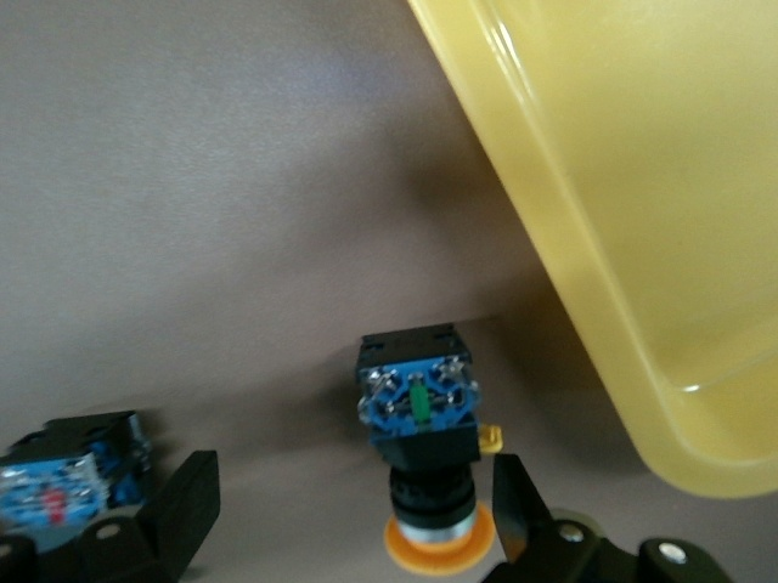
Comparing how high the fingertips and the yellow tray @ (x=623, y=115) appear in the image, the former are lower.
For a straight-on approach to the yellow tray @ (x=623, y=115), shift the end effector 8.3 cm right and 11.6 cm up.
